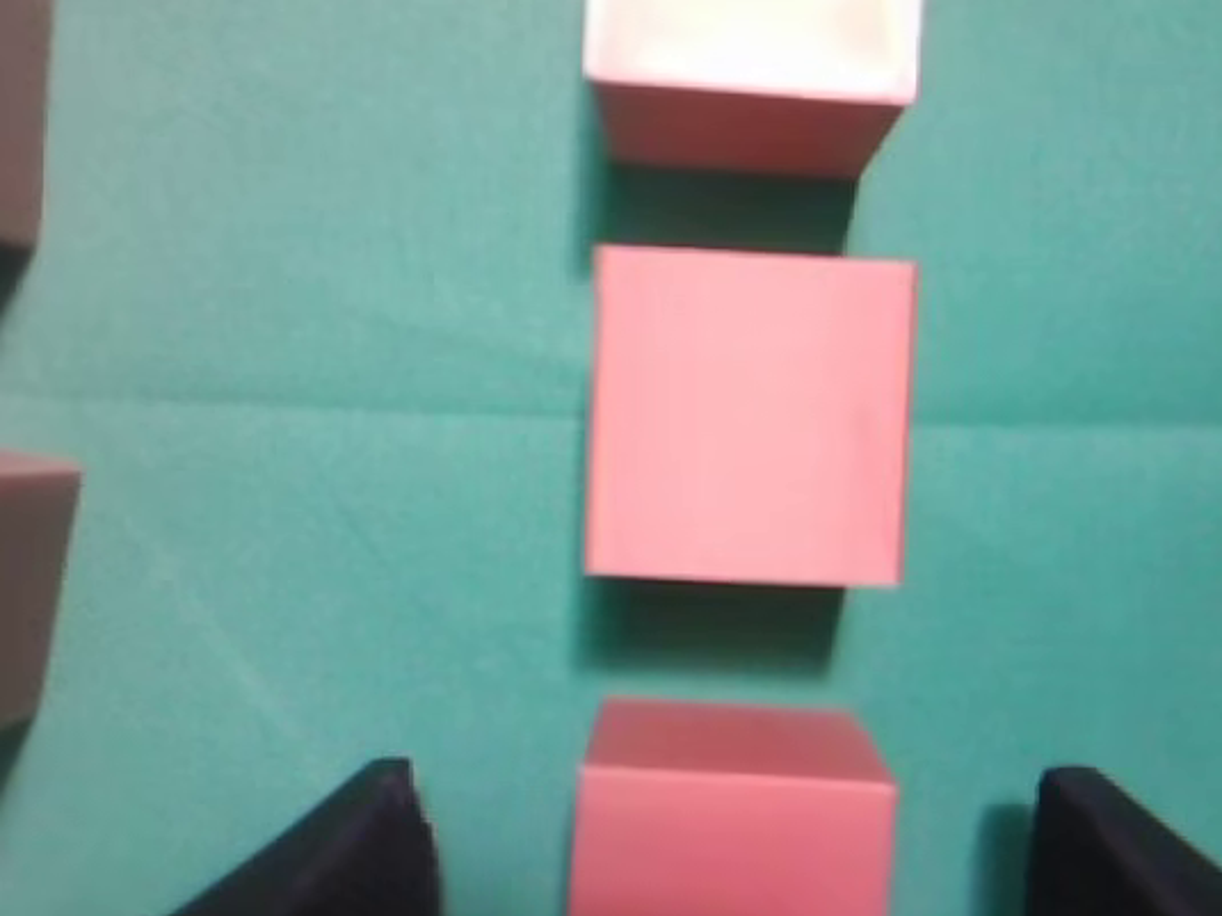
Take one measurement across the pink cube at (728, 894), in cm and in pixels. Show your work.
Real span ≈ 3.0 cm
Endpoints: (572, 884), (887, 905)
Span in the image = √((887 - 572)² + (905 - 884)²) = 316 px
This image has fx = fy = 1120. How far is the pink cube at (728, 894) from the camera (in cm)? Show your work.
Distance from the camera = focal length × real span / span in the image = 1120 × 3.0 / 316 = 10.6 cm
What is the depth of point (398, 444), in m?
0.132
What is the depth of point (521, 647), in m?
0.134
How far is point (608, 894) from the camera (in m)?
0.107
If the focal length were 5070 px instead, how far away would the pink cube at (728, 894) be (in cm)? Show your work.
Distance from the camera = focal length × real span / span in the image = 5070 × 3.0 / 316 = 48.1 cm
